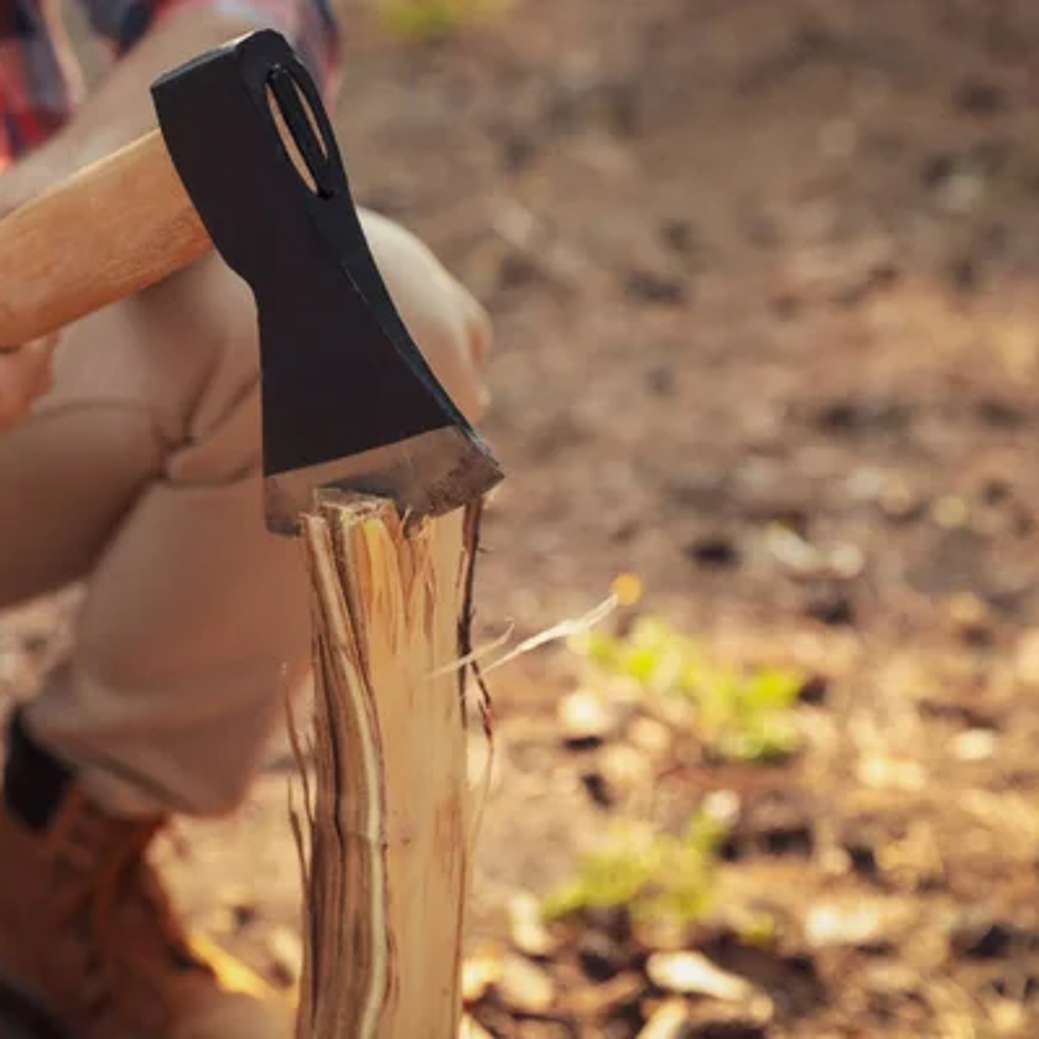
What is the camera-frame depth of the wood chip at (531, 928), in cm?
243.2
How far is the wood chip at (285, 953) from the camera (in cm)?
246.7
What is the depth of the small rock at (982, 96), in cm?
530.5
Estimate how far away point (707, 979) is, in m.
2.262
